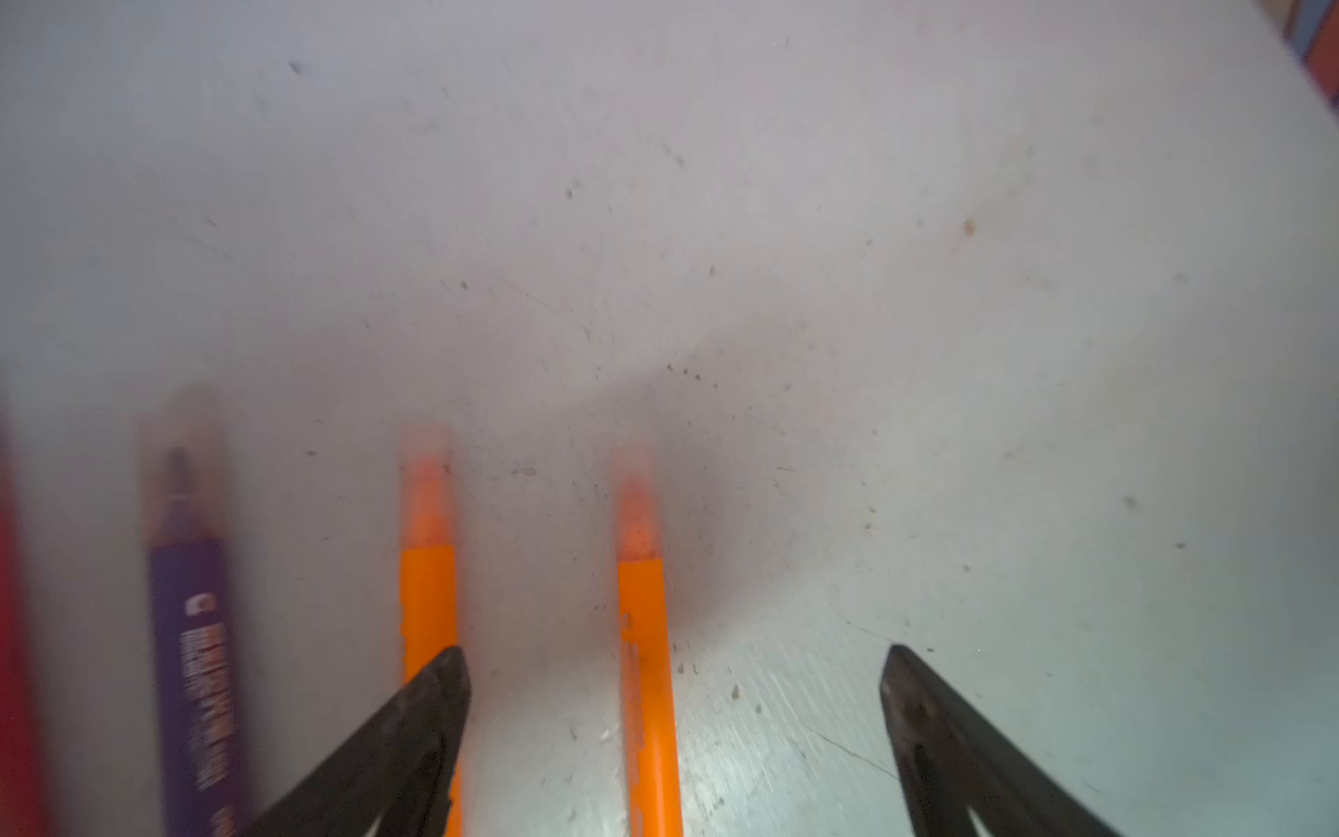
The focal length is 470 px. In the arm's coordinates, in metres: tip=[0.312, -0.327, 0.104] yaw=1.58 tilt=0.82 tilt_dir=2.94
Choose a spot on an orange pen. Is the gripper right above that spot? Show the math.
Orange pen: pixel (648, 651)
Spot straight below the gripper: (632, 641)
Error right in the image ~ 0.006 m
Error up in the image ~ -0.002 m
Image right, in the arm's axes = (cos(yaw), sin(yaw)) = (cos(1.58), sin(1.58)) = (-0.009, 1.000)
Image up, in the arm's axes = (-sin(yaw), cos(yaw)) = (-1.000, -0.009)
Move = error right * image right + error up * image up = 0.006 * (-0.009, 1.000) + (-0.002) * (-1.000, -0.009) = (0.002, 0.006) m
Target = tip + move = (0.312, -0.327) + (0.002, 0.006) = (0.314, -0.321) m
Distance to move = sqrt(0.002**2 + 0.006**2) = 0.006 m
Lined up (within 0.02 m)? 0.006 < 0.02, so yes
